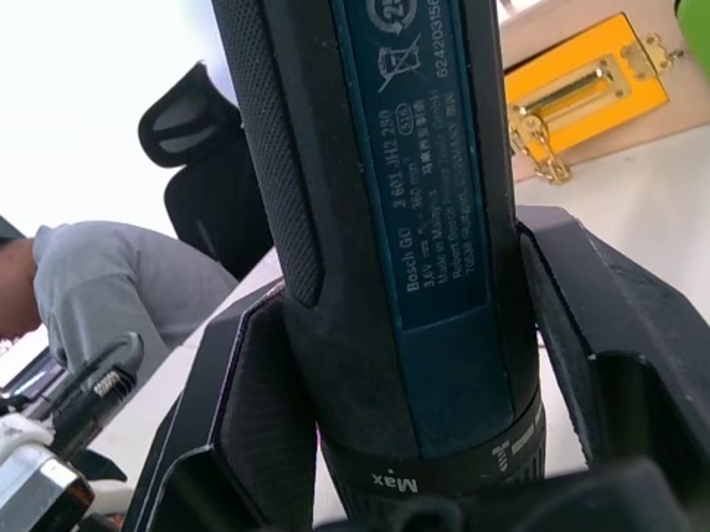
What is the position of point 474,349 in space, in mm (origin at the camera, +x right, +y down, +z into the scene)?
(15, 11, 75)

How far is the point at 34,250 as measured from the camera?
3.287 ft

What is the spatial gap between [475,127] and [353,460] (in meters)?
0.05

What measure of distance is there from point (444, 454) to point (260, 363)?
29mm

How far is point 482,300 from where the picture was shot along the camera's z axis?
0.07 meters

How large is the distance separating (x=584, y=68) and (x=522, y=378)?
1.208ft

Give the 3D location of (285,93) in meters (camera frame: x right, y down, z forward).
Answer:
(-0.007, -0.019, 0.061)

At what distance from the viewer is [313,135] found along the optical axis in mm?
62

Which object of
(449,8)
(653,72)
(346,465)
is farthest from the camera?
(653,72)

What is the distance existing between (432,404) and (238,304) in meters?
0.03

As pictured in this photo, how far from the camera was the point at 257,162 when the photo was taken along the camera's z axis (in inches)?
2.68

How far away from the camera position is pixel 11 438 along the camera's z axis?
0.17m

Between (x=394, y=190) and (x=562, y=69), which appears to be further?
(x=562, y=69)

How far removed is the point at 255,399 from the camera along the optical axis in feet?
0.23

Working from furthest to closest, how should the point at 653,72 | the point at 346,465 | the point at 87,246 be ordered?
the point at 87,246 → the point at 653,72 → the point at 346,465

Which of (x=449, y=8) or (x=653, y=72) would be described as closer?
(x=449, y=8)

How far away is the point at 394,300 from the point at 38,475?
0.457 ft

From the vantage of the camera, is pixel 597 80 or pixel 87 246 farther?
pixel 87 246

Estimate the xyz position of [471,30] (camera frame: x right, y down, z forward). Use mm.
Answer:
(13, -26, 62)

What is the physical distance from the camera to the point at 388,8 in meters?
0.06

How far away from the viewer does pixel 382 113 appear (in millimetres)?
61

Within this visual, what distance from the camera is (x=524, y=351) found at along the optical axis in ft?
0.26
